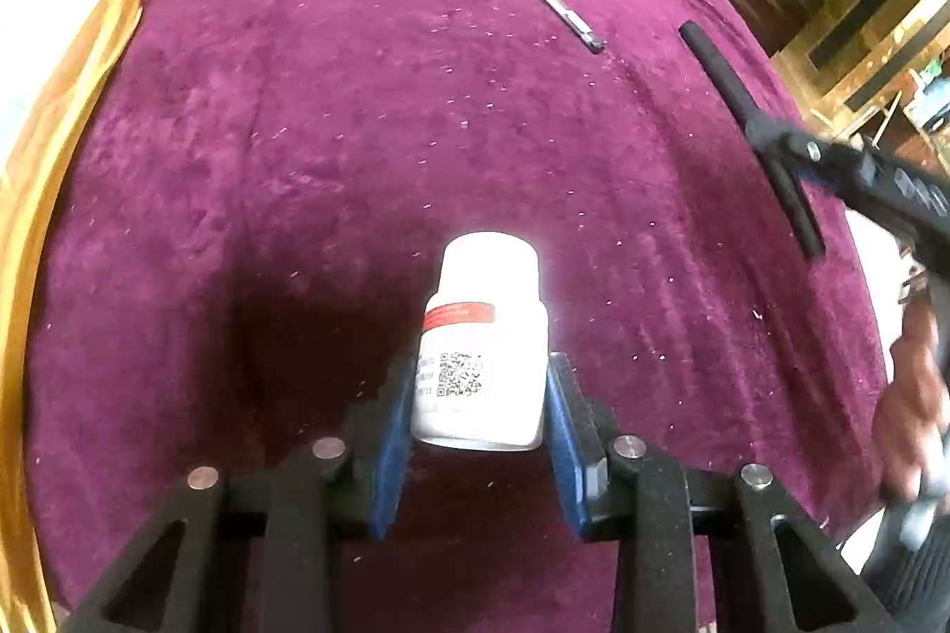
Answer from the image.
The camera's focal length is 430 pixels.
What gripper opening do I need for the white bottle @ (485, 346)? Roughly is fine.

Around 0.03 meters across.

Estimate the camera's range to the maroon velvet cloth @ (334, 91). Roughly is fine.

It's roughly 0.18 meters from the lens.

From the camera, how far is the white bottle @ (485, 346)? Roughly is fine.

The camera is 0.10 meters from the white bottle @ (485, 346).

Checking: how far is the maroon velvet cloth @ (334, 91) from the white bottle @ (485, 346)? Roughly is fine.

roughly 0.14 meters

